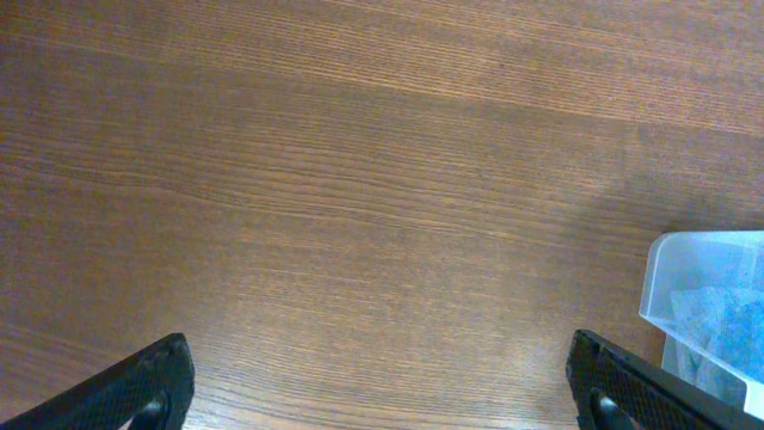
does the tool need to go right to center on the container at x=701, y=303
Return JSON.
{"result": true}

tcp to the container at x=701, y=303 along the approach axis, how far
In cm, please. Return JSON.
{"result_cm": 16}

